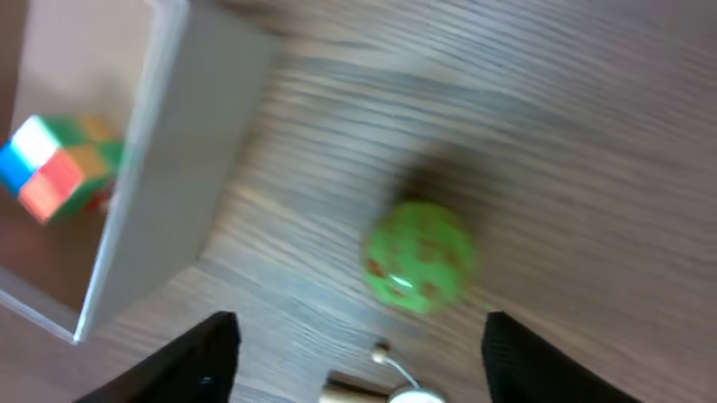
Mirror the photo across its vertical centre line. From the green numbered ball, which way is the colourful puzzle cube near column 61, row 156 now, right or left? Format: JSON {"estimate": "right"}
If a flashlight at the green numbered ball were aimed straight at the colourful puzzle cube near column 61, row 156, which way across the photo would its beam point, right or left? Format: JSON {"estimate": "left"}
